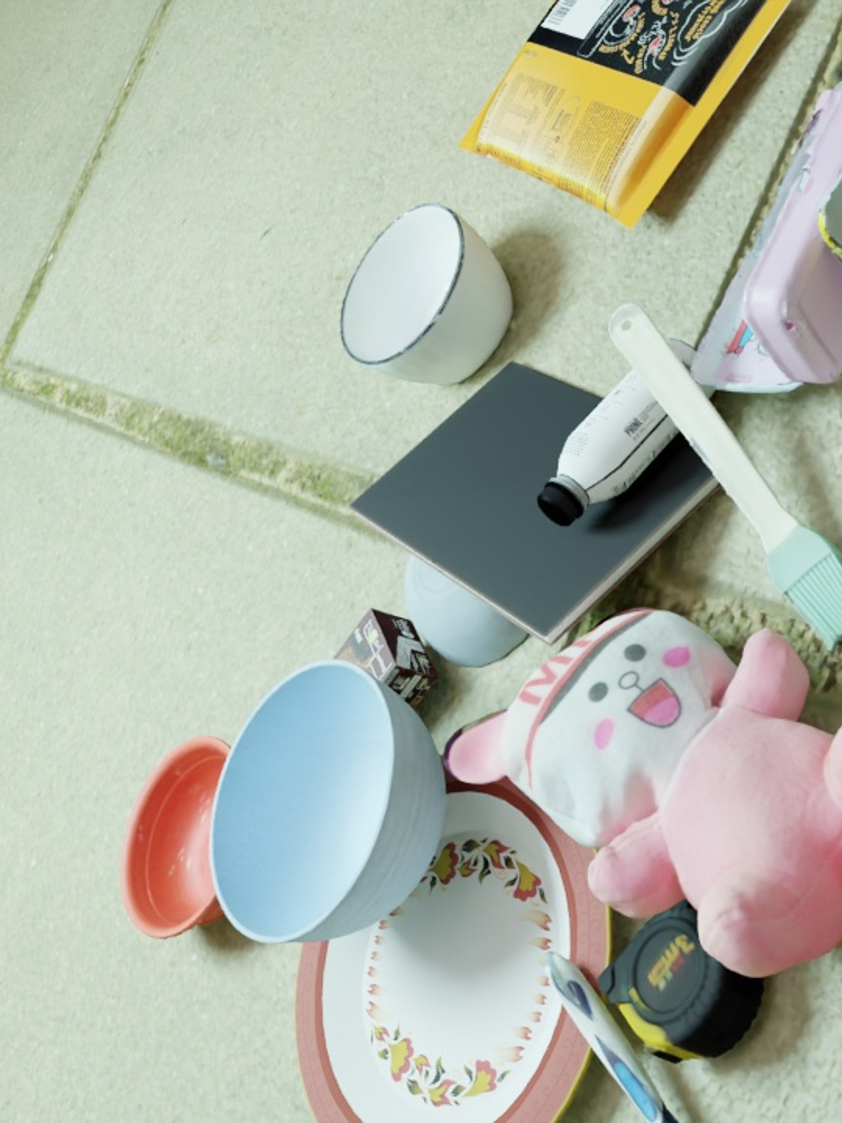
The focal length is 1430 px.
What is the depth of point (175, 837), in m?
0.899
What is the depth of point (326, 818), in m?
0.734
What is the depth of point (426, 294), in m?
0.900
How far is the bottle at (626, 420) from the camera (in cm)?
75.2
